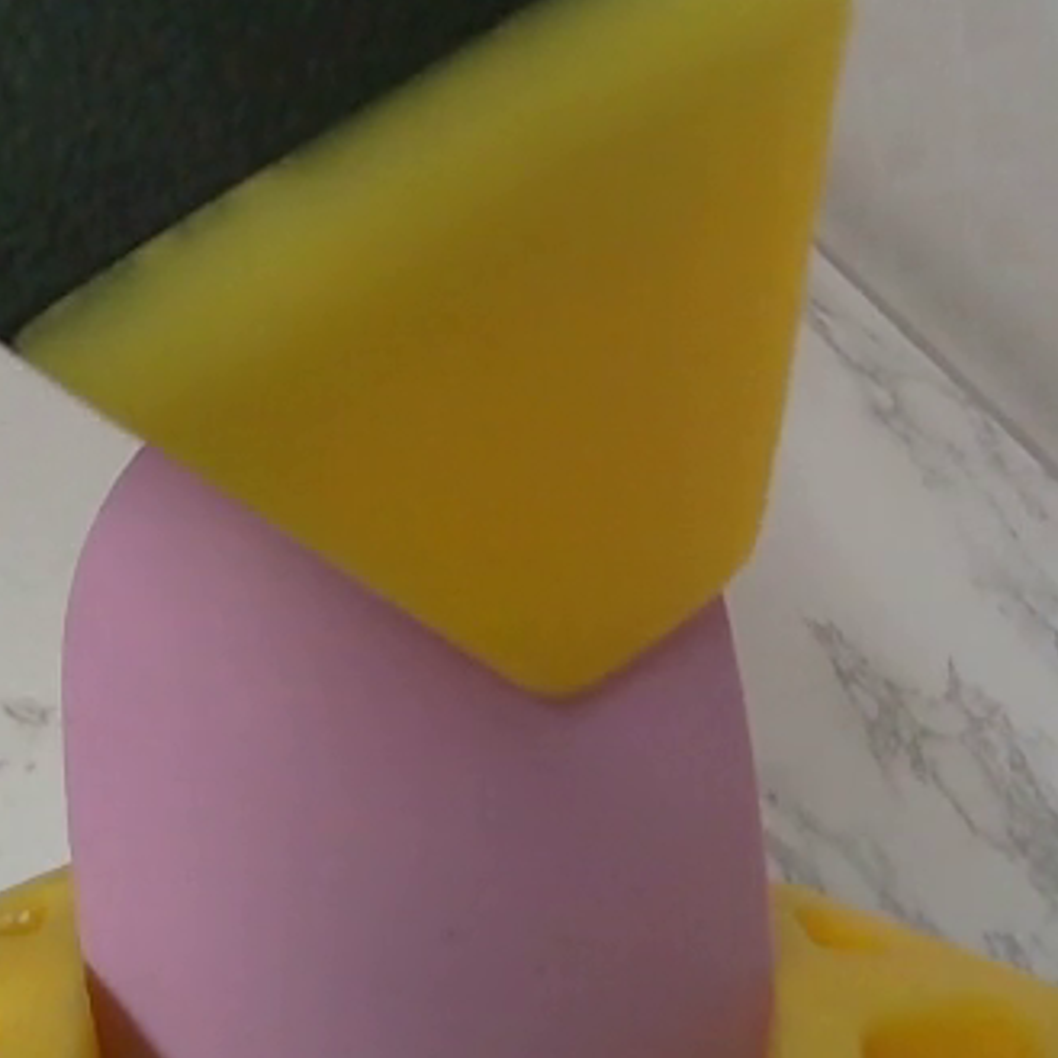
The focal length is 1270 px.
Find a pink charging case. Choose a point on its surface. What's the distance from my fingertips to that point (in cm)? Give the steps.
Where the fingertips would meet: pixel (426, 939), depth ≈ 9.3 cm
Pink charging case: pixel (422, 898), depth ≈ 6.8 cm
Ahead = object depth - fingertip depth = 6.8 - 9.3 = -2.5 cm
Right of the fingertips ≈ 0.0 cm
Down from the fingertips ≈ -1.2 cm
Distance = sqrt(ahead^2 + right^2 + down^2) = sqrt((-2.5)^2 + 0.0^2 + (-1.2)^2) = 2.8 cm
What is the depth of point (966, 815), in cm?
42.0
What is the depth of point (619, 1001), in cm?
6.9
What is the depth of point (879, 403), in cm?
55.0
